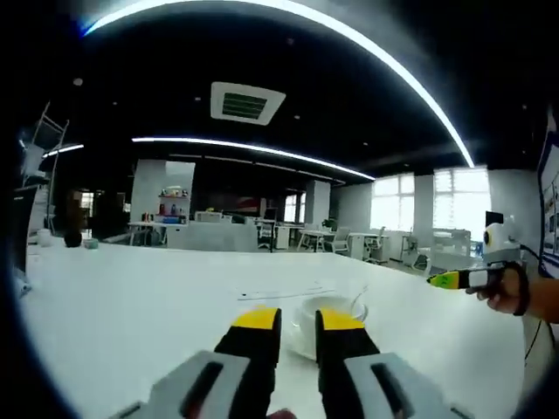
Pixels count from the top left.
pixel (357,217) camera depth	601 cm.
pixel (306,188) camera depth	600 cm.
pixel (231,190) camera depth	518 cm.
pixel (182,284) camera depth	45 cm.
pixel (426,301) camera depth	41 cm.
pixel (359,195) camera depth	599 cm.
